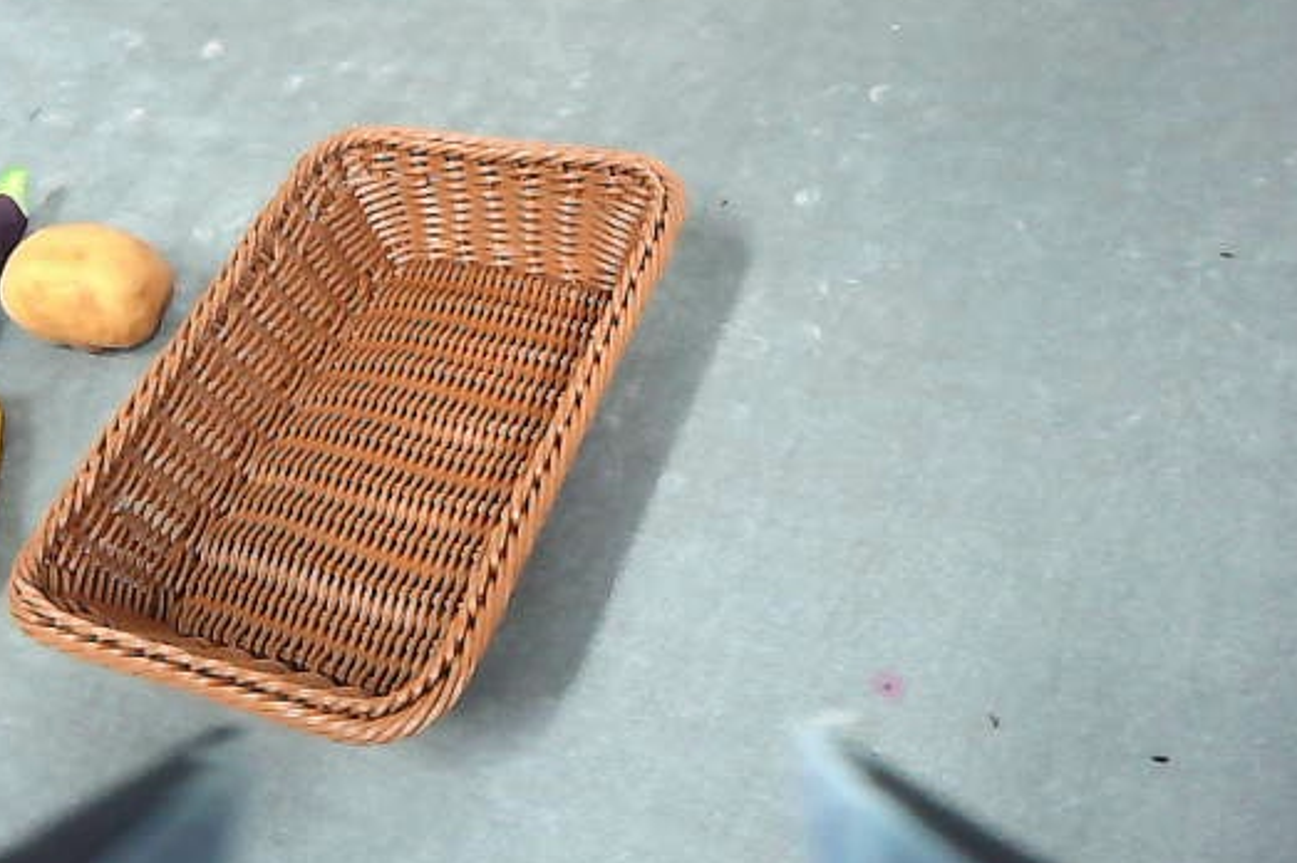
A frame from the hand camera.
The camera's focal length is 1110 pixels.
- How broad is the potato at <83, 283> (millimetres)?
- Around 80 mm, I'd say.
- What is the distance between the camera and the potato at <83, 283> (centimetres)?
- 53.8 cm from the camera.
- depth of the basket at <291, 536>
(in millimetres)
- I'd say 482 mm.
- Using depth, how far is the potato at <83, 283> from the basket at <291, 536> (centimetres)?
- 17.4 cm or so.
